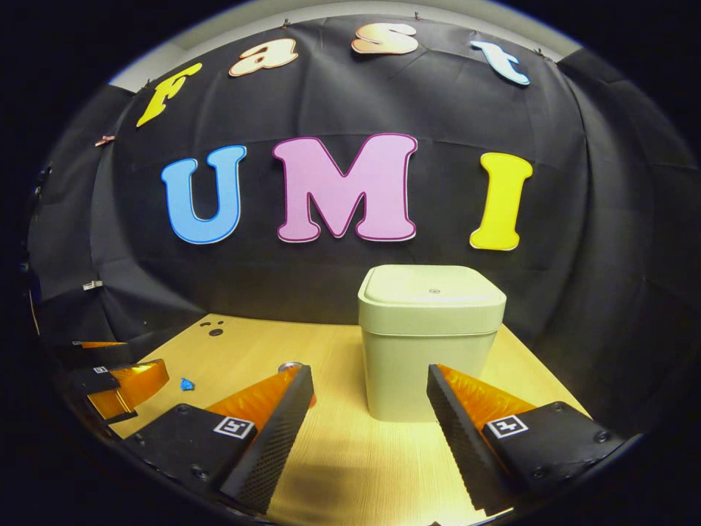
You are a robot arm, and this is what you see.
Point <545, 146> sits 41.3 centimeters from the camera.
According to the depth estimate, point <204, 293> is 73.2 centimeters from the camera.
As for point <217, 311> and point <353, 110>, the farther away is point <217, 311>.
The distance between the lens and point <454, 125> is 44.6 centimeters.
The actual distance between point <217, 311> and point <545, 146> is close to 126.6 centimeters.
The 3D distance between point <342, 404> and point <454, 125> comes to 75.5 centimeters.
